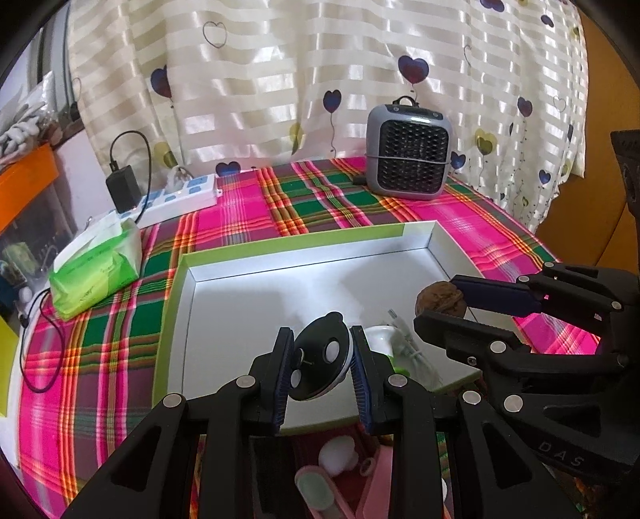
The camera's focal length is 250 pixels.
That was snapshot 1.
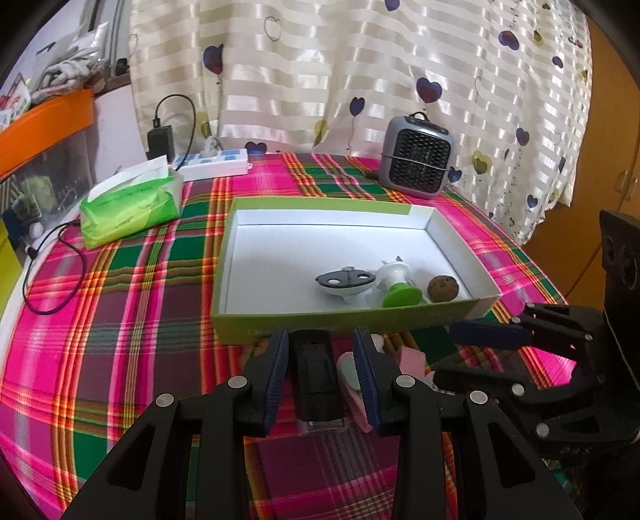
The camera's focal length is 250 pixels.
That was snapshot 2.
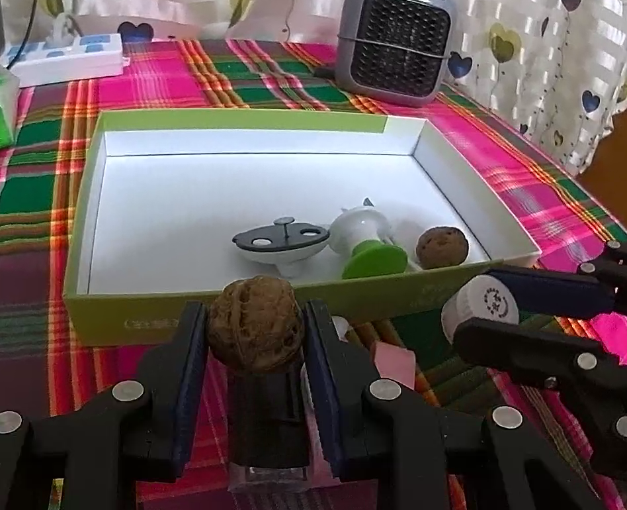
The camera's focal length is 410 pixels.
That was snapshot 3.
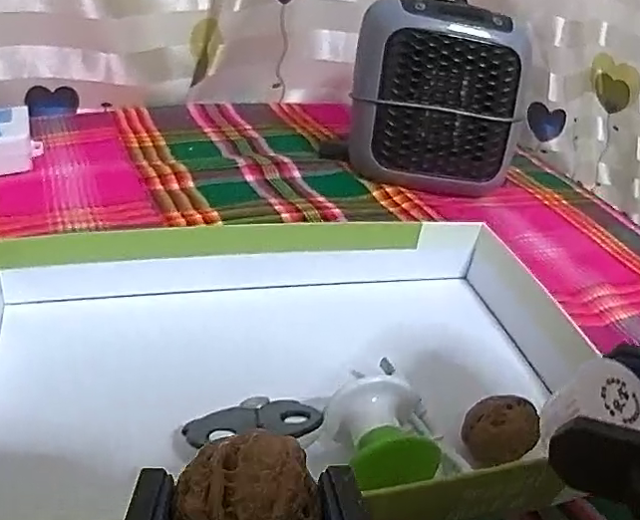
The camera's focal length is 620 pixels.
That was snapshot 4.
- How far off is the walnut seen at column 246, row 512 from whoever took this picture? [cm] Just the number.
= 9.8
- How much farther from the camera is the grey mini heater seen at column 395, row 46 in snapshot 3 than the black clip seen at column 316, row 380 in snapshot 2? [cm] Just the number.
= 22.8
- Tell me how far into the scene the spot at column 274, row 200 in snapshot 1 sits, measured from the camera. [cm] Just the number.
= 32.6
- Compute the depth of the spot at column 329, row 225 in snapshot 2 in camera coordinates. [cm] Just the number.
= 27.6
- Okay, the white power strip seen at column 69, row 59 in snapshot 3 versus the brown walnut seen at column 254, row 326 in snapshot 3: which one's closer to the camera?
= brown walnut
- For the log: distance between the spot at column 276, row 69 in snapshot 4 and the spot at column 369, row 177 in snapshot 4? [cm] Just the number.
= 18.2
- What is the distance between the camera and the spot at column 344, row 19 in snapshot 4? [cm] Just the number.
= 53.3
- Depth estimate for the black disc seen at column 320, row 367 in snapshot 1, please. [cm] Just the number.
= 10.0
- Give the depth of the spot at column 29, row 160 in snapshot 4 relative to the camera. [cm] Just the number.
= 37.9
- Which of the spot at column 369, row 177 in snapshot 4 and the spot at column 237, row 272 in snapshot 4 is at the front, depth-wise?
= spot at column 237, row 272 in snapshot 4
